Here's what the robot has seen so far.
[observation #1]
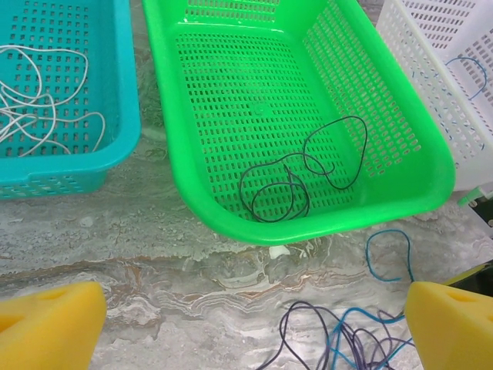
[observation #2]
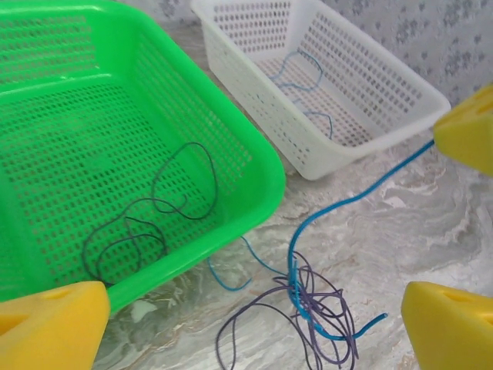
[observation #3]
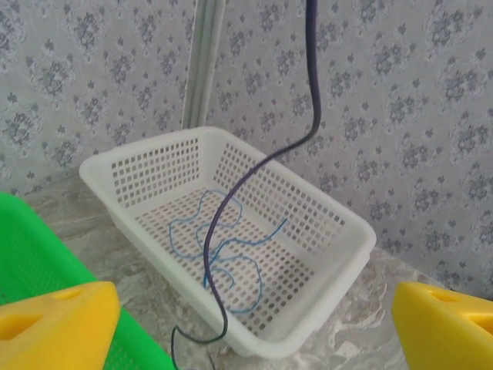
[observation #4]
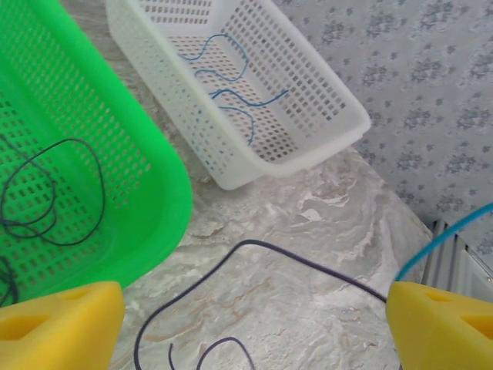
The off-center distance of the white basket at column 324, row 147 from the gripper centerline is 3.0 inches right.
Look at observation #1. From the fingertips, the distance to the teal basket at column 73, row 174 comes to 5.7 inches.
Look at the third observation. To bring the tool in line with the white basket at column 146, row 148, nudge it left.
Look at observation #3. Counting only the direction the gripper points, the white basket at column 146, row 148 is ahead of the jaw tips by 14.5 inches.
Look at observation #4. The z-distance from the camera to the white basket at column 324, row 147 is 13.0 inches.
